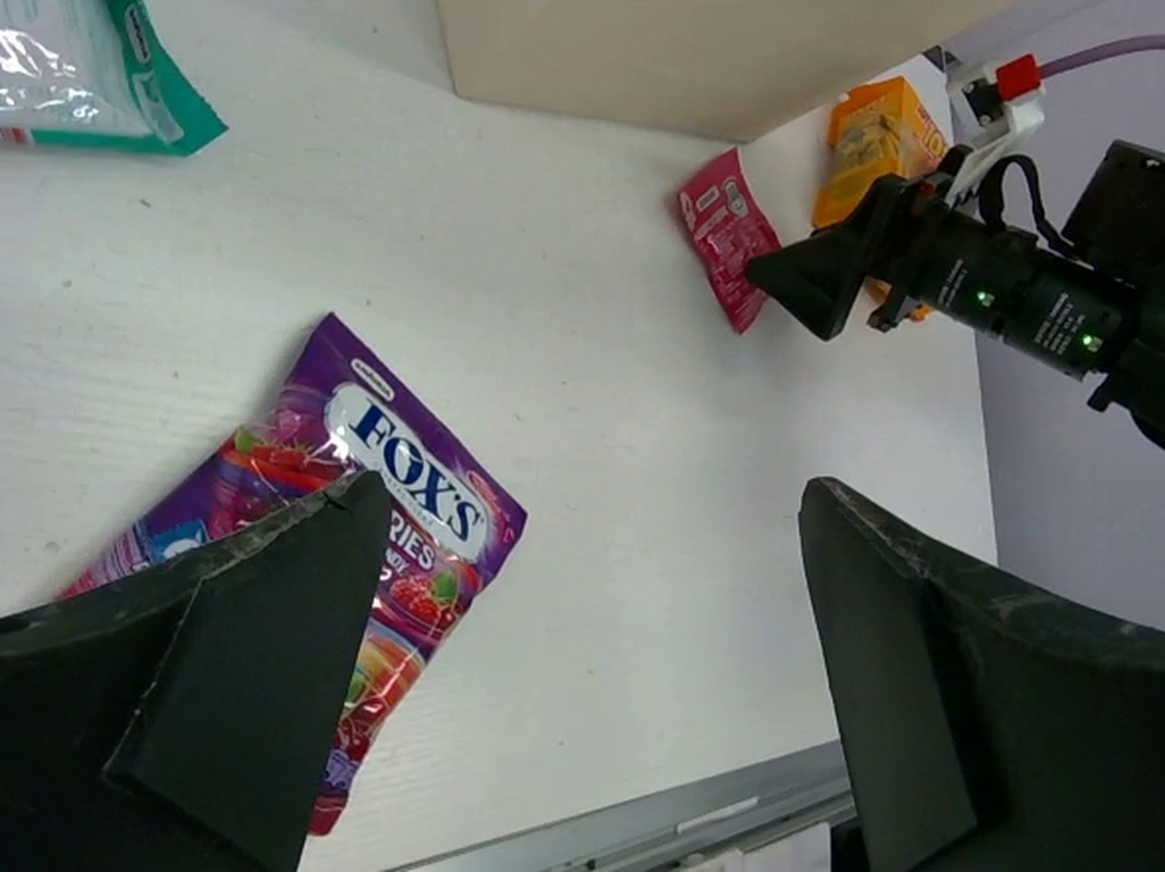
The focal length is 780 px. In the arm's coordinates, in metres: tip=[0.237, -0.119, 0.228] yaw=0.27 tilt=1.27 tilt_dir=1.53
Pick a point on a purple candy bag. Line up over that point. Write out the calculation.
Purple candy bag: pixel (345, 416)
Spot straight below the gripper: (223, 547)
Offset right in the image ≈ 0.029 m
Offset up in the image ≈ 0.052 m
Image right, in the arm's axes = (cos(yaw), sin(yaw)) = (cos(0.27), sin(0.27)) = (0.964, 0.267)
Image up, in the arm's axes = (-sin(yaw), cos(yaw)) = (-0.267, 0.964)
Move = offset right * image right + offset up * image up = 0.029 * (0.964, 0.267) + 0.052 * (-0.267, 0.964) = (0.014, 0.058) m
Target = tip + move = (0.237, -0.119) + (0.014, 0.058) = (0.251, -0.061) m
Length of the move = sqrt(0.014^2 + 0.058^2) = 0.060 m
Lined up to begin with (within 0.02 m)? 0.060 >= 0.02, so no
